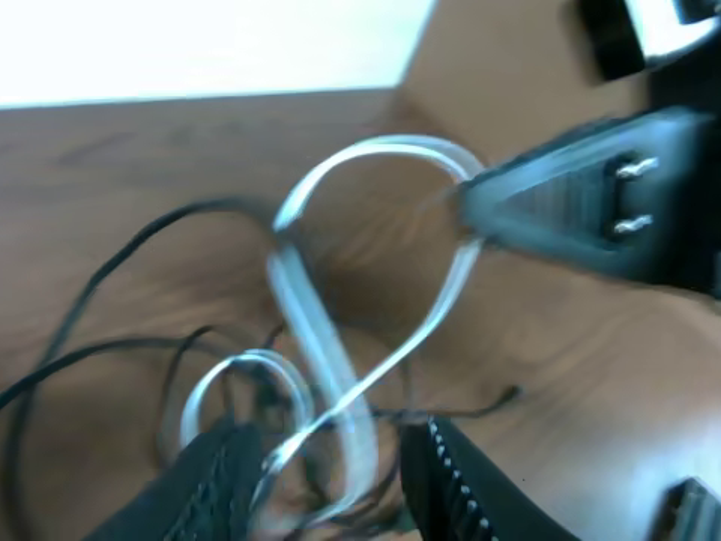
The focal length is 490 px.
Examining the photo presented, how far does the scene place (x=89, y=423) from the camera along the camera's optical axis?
324 mm

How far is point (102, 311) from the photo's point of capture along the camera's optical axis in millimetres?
385

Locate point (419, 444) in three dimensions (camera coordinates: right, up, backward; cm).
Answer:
(1.0, -3.0, -8.3)

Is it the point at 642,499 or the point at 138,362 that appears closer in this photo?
the point at 138,362

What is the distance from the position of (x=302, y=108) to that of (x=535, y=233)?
2.198 ft

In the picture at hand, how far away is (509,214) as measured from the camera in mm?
175

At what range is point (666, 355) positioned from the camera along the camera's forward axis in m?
0.704

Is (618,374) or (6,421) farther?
(618,374)

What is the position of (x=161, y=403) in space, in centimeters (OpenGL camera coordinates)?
(-14.8, -9.9, -35.4)

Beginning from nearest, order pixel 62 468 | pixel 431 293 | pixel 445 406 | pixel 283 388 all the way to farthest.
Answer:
pixel 62 468 → pixel 283 388 → pixel 445 406 → pixel 431 293

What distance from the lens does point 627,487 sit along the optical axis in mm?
493

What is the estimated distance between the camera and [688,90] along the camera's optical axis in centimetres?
20.0

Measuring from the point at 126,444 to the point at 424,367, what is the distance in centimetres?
28.0

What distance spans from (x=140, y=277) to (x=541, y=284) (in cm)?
52.9

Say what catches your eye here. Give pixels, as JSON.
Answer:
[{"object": "white cable", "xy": [301, 301]}]

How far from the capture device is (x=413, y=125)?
0.908m

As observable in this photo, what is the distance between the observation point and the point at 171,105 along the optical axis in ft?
2.084

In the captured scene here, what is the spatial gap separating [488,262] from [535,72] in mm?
369
